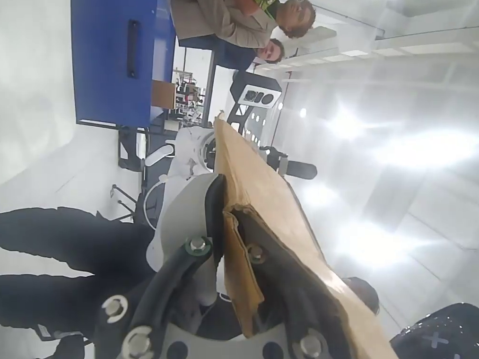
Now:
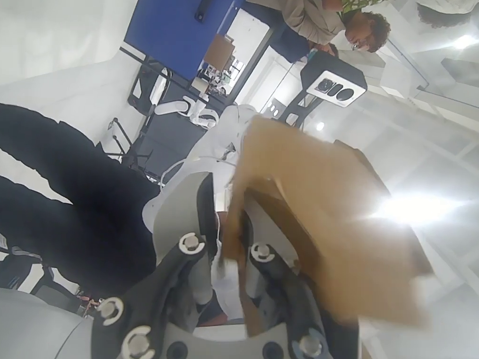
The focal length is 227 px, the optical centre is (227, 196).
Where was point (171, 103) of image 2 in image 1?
[157, 151]
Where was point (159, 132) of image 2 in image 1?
[157, 180]
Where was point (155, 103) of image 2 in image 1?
[143, 157]
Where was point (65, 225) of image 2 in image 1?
[91, 295]
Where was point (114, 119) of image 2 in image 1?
[113, 186]
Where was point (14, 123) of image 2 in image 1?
[20, 224]
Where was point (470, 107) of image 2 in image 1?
[432, 34]
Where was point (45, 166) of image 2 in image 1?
[58, 250]
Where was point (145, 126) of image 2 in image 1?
[144, 180]
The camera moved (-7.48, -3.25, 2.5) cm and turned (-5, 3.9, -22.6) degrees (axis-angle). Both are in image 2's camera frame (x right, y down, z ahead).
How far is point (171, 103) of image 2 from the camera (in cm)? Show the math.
Match in image 1: (157, 151)
Lens distortion: small
Corrected for the turn = (157, 151) rotated by (5, -3.9, 22.6) degrees = (166, 101)
Parallax in x = 166 - 171 = -5 px, too small to triangulate
Depth by eye ≈ 319.1 cm
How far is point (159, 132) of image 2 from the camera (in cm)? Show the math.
Match in image 1: (157, 180)
Lens distortion: small
Corrected for the turn = (157, 180) rotated by (5, -3.9, 22.6) degrees = (155, 130)
Parallax in x = 155 - 159 = -4 px, too small to triangulate
Depth by eye ≈ 359.4 cm
